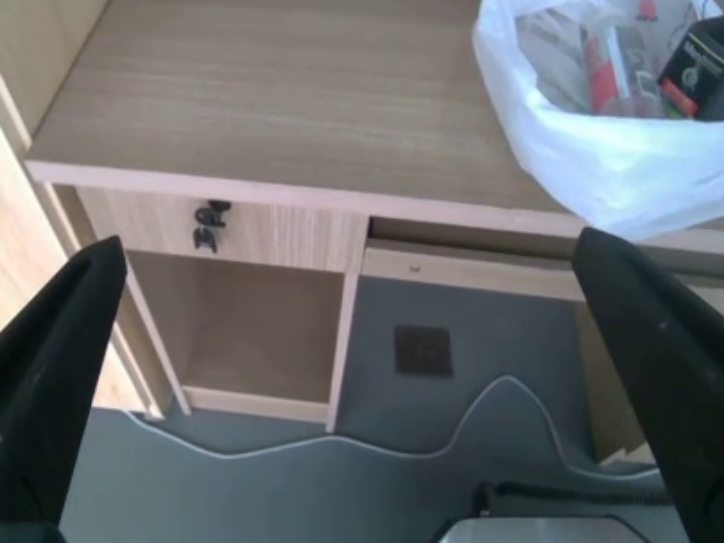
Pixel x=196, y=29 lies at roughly 0.595 m from the camera.
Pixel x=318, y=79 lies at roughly 0.566 m from the camera.
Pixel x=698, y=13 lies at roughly 0.561 m from the camera.
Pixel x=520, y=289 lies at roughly 0.618 m from the camera.
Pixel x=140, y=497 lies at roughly 0.949 m from the camera.
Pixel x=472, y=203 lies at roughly 0.496 m from the camera.
